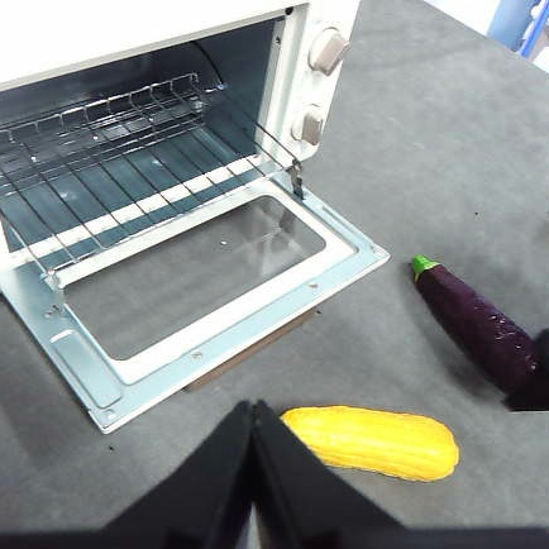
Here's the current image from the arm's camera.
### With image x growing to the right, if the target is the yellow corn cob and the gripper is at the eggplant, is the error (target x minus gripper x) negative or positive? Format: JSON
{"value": "negative"}

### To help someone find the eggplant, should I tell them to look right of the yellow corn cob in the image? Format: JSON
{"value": "yes"}

